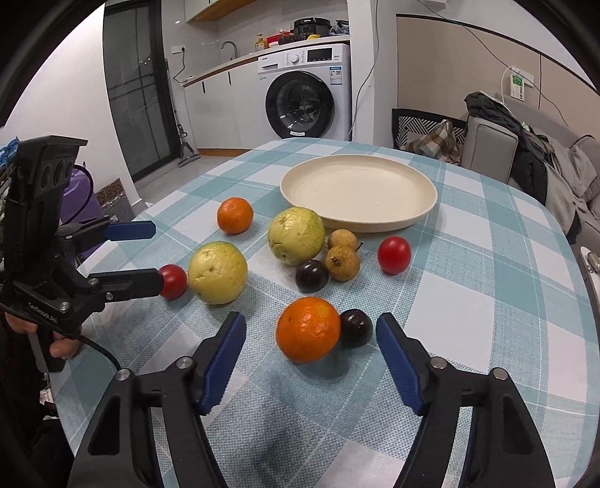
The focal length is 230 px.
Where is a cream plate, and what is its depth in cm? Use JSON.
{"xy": [357, 192], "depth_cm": 29.2}
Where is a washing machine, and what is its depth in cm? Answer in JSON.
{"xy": [305, 90], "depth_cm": 120.4}
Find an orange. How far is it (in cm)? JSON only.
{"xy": [307, 332], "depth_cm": 11.8}
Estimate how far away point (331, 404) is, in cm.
11.9
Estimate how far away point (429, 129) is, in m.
1.250
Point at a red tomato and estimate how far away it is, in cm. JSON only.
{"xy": [394, 253], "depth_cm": 17.4}
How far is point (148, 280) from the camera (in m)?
0.120
